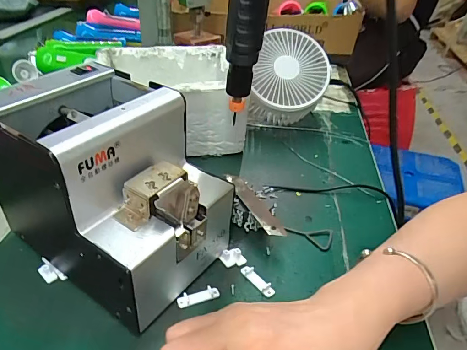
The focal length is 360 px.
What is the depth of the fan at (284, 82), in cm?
54.7
